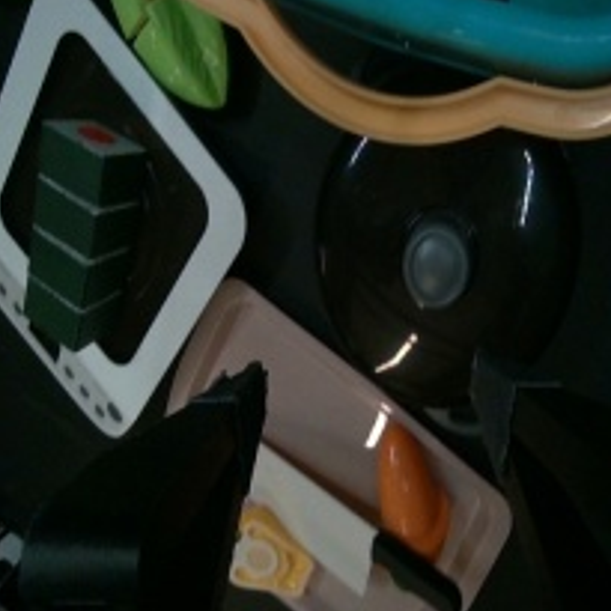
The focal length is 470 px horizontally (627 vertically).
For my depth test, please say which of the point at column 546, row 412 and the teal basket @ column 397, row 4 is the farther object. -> the teal basket @ column 397, row 4
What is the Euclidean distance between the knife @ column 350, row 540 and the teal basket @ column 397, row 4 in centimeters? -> around 23.4 centimetres
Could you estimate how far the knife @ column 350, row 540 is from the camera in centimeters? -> around 28.3 centimetres
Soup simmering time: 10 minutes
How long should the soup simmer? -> 10 minutes
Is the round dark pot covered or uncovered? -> Covered with a lid
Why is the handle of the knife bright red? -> The knife's handle is black, not bright red.
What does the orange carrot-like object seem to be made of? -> It seems to be made of shiny plastic.
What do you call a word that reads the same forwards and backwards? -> A word that reads the same in both directions is called a palindrome.
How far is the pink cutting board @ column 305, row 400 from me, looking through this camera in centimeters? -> around 29.5 centimetres
